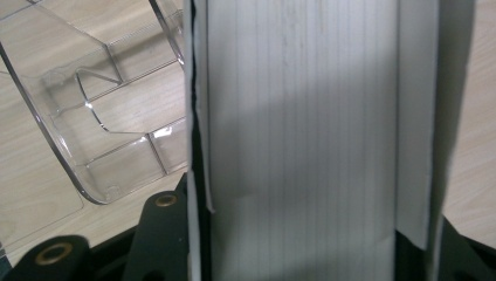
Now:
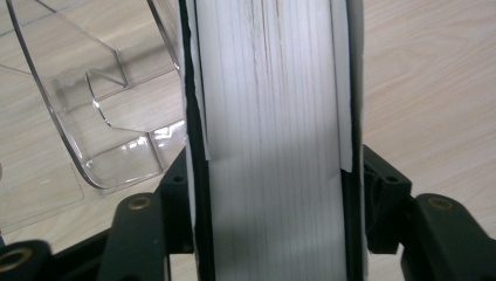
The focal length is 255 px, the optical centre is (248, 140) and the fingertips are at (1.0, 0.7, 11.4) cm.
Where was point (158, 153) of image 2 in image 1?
[160, 155]
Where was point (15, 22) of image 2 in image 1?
out of view
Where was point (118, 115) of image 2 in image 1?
[114, 117]
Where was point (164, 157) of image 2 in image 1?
[167, 158]
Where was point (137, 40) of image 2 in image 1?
[131, 31]
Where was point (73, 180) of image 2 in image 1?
[69, 188]
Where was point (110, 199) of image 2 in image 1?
[112, 206]
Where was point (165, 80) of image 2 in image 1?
[165, 73]
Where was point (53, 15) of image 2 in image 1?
[32, 7]
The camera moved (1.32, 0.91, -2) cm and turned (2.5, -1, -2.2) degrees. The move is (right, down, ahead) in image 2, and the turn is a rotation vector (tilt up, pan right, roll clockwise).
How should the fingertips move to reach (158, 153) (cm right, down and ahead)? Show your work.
Match in image 1: (160, 155)
Lens distortion: small, but the point shifts too little to triangulate reliably
Estimated depth ≈ 27.8 cm
Right of the camera = (x − centre x) × depth / focal length = (158 − 248) × 27.8 / 255 = -9.8 cm
Down from the camera = (y − centre y) × depth / focal length = (153 − 140) × 27.8 / 255 = 1.4 cm
From the fingertips = (right, down, depth) − fingertips = (-9.8, 1.4, 27.8) − (1.0, 0.7, 11.4) = (-10.8, 0.7, 16.4) cm
Would the fingertips close on that exact spot? no
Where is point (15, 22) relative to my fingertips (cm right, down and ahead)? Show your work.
Match in image 1: out of view, so can't triangulate
Estimated depth ≈ 15.6 cm
Right of the camera = (x − centre x) × depth / focal length = (15 − 248) × 15.6 / 255 = -14.3 cm
Down from the camera = (y − centre y) × depth / focal length = (22 − 140) × 15.6 / 255 = -7.2 cm
From the fingertips = (right, down, depth) − fingertips = (-14.3, -7.2, 15.6) − (1.0, 0.7, 11.4) = (-15.3, -7.9, 4.2) cm
Would the fingertips close on that exact spot? no
